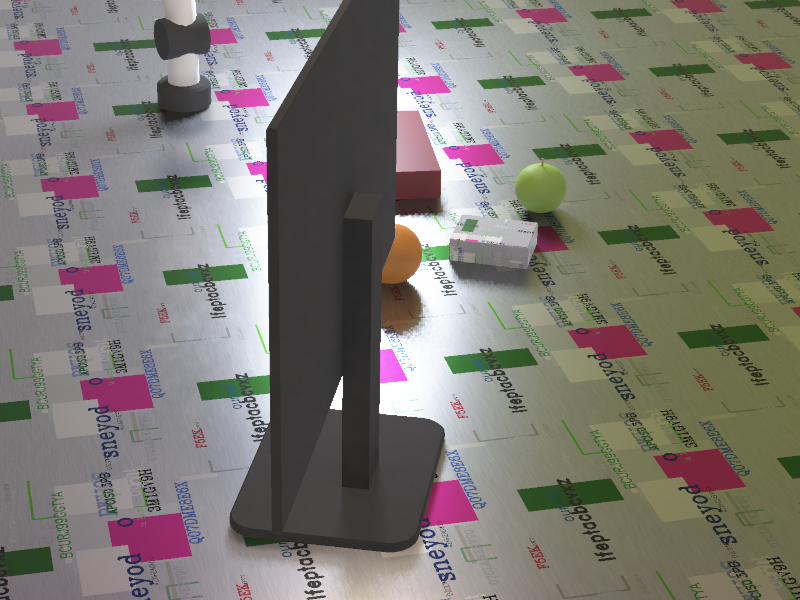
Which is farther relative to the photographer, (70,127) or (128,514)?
(70,127)

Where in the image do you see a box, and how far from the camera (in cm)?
(493, 241), 215.2 cm

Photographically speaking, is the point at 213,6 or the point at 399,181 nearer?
the point at 399,181

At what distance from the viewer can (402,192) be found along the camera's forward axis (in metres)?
2.314

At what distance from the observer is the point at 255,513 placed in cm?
168.3

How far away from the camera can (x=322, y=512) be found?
1.686 meters

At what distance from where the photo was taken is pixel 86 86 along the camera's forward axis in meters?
2.641

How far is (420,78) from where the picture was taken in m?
2.694

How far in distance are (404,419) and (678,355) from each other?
32.7 centimetres

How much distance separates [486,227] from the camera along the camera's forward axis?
7.170ft

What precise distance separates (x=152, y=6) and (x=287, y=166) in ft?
5.484

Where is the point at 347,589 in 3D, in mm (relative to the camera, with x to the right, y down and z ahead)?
(-44, 245, 1601)

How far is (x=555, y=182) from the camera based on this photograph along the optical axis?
7.413ft

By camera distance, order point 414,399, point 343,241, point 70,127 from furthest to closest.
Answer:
point 70,127 > point 414,399 > point 343,241

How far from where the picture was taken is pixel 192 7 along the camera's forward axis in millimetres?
2517

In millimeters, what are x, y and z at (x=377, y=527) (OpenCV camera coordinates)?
(-20, 201, 1667)

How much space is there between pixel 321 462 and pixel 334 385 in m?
0.142

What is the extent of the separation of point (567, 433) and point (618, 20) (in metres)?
1.251
